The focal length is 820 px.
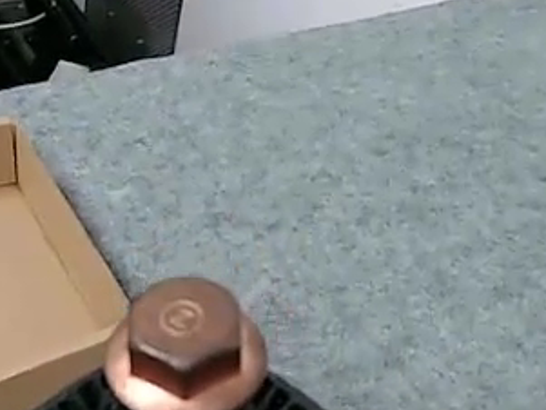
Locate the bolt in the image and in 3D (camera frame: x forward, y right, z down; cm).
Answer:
(182, 358), at (10.7, -1.2, 2.0)

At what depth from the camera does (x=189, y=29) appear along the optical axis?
4.159 ft

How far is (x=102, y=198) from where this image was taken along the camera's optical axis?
18.98 inches

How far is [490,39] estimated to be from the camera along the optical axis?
2.142 feet

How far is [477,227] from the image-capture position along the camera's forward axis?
19.63 inches

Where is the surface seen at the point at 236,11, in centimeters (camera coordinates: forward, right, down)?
(114.9, -5.1, -26.6)

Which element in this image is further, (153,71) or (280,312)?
(153,71)

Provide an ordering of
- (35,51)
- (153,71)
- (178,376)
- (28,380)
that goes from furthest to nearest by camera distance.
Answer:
(35,51)
(153,71)
(28,380)
(178,376)

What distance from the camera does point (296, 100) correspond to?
0.571 metres

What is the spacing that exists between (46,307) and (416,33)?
37.4 centimetres

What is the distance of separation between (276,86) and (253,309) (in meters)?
0.201

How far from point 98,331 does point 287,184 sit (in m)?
0.159

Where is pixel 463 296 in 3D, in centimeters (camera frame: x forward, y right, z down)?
(45.8, 10.3, 5.0)

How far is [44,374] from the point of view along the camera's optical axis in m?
0.355

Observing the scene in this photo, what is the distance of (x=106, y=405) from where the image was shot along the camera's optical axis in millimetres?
112

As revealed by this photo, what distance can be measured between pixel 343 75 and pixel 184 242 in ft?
0.665

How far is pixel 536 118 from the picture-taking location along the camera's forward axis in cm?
58.4

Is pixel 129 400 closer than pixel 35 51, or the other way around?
pixel 129 400
